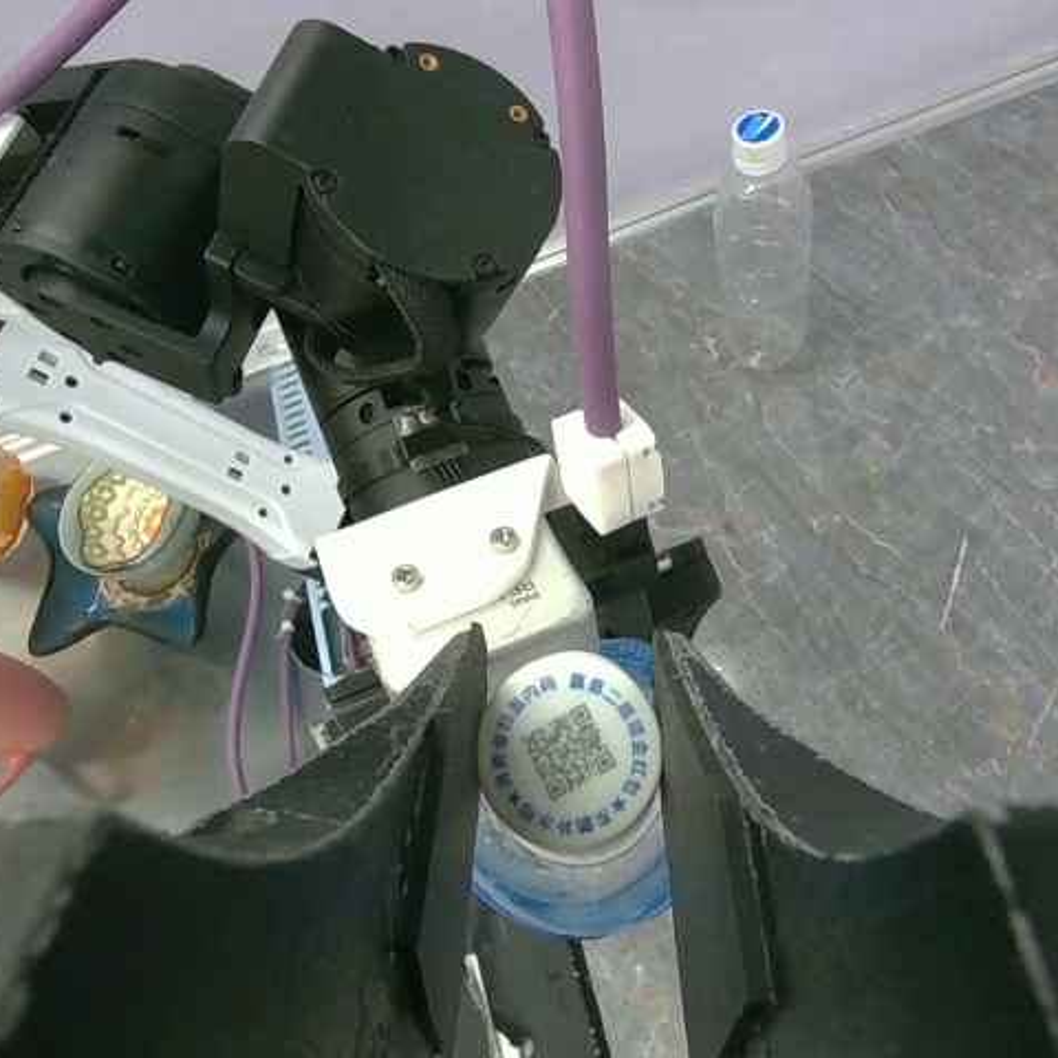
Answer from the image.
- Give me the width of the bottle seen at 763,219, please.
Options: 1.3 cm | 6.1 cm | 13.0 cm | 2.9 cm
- 6.1 cm
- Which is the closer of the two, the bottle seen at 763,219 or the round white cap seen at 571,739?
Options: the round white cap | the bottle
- the round white cap
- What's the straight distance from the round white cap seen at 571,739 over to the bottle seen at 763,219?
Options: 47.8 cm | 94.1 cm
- 47.8 cm
